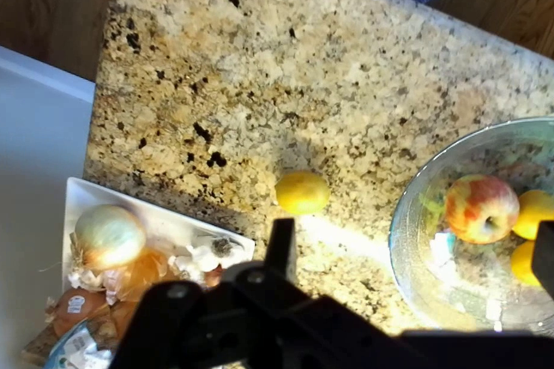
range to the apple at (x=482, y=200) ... 48.5 cm
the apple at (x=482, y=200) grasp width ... 8.1 cm
